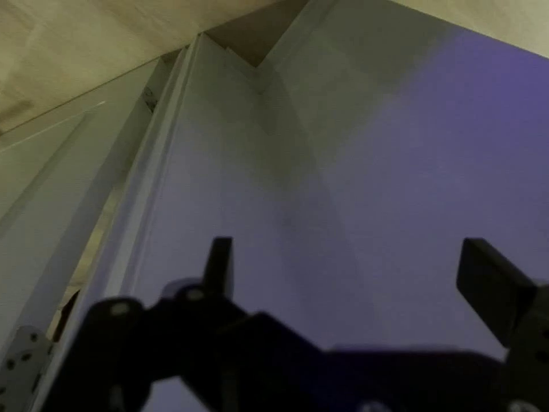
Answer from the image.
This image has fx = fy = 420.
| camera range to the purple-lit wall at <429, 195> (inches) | 17.8 |
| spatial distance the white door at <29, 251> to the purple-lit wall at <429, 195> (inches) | 18.3 |
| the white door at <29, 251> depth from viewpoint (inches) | 19.4 |
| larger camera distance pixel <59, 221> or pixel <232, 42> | pixel <232, 42> |
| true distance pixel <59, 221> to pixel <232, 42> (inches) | 36.2 |
